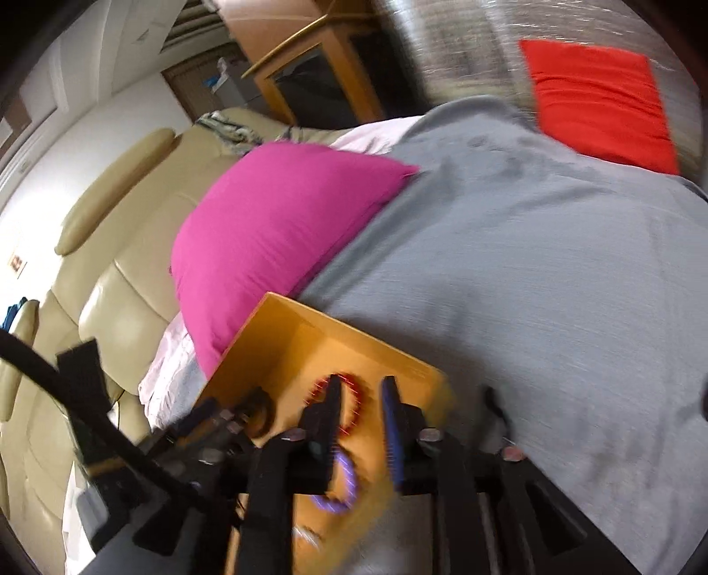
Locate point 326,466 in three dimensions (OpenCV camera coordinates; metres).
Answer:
(-0.009, 0.045, 0.070)

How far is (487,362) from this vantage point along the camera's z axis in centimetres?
20.7

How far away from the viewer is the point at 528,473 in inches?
2.21

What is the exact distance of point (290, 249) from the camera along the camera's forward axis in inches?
12.16

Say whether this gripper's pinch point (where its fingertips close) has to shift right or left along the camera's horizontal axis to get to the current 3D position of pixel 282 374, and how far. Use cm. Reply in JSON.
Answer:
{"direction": "left", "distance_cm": 8.4}

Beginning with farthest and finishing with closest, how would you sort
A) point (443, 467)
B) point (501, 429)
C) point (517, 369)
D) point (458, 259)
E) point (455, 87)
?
point (455, 87) → point (458, 259) → point (517, 369) → point (501, 429) → point (443, 467)

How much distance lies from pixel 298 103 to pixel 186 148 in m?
0.410

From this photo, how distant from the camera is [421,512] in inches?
6.04

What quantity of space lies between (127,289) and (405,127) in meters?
0.711

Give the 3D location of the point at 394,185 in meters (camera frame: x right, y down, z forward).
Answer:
(0.050, -0.177, 0.351)

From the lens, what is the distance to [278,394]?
10.45 inches

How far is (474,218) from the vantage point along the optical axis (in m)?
0.316

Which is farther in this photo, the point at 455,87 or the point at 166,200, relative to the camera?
the point at 455,87

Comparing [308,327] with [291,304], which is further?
[308,327]

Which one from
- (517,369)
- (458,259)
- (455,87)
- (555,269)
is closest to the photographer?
(517,369)

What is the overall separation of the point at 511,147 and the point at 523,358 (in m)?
0.353

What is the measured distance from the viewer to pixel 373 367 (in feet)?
0.776

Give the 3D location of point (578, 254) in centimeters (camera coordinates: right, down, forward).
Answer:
(23.6, -6.2, 21.8)

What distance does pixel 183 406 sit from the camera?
0.336 metres

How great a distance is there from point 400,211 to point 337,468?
0.317 metres

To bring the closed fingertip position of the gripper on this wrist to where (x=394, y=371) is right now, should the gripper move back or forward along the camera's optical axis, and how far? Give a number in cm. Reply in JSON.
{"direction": "forward", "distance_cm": 9.6}

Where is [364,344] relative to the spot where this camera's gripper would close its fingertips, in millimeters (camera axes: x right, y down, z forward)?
(4, -12, 76)

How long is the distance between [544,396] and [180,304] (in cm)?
46.2

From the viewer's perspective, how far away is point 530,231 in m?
0.265

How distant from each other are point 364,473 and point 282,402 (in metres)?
0.115

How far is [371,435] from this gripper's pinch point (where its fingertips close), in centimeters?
9.4
